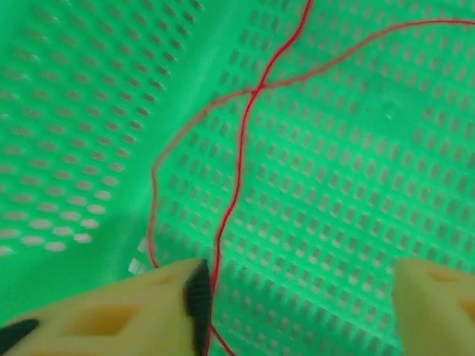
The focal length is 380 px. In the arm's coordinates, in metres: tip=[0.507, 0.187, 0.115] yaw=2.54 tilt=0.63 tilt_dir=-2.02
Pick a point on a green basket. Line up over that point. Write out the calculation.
Green basket: pixel (420, 195)
Spot straight below the gripper: (320, 243)
Error right in the picture ≈ 0.046 m
Error up in the picture ≈ 0.022 m
Picture right, in the arm's axes = (cos(yaw), sin(yaw)) = (cos(2.54), sin(2.54)) = (-0.824, 0.566)
Picture up, in the arm's axes = (-sin(yaw), cos(yaw)) = (-0.566, -0.824)
Move = error right * picture right + error up * picture up = 0.046 * (-0.824, 0.566) + 0.022 * (-0.566, -0.824) = (-0.050, 0.008) m
Target = tip + move = (0.507, 0.187) + (-0.050, 0.008) = (0.457, 0.195) m
Distance to move = sqrt((-0.050)^2 + 0.008^2) = 0.051 m
Lined up before moving (within 0.02 m)? 0.051 >= 0.02, so no
